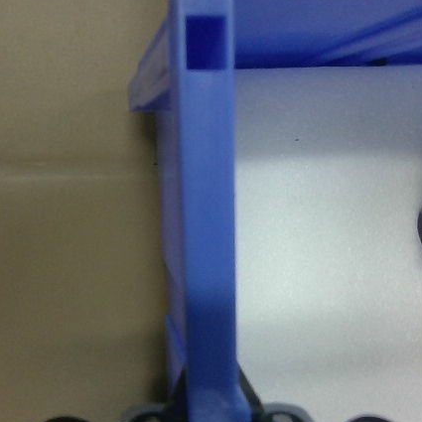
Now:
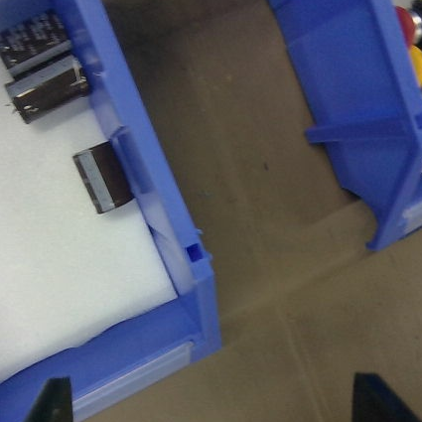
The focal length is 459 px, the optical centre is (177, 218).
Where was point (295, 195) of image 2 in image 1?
out of view
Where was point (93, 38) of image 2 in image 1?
out of view
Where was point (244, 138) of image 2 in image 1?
out of view
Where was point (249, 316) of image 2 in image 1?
out of view
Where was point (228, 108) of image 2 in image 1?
out of view
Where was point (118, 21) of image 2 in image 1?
out of view
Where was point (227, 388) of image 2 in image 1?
out of view
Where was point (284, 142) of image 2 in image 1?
out of view
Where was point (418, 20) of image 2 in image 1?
out of view
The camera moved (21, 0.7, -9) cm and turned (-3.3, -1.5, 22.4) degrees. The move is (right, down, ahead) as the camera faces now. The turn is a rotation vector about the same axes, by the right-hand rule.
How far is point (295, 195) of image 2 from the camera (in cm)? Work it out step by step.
Match in image 1: out of view, so can't triangulate
Estimated depth ≈ 41.6 cm
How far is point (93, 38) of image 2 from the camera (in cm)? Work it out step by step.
Match in image 1: out of view, so can't triangulate
Estimated depth ≈ 22.6 cm
